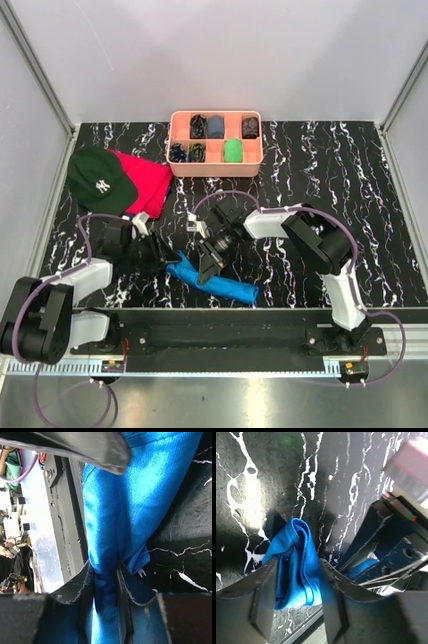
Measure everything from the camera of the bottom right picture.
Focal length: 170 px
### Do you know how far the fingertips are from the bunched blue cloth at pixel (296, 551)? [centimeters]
approximately 0.9 centimeters

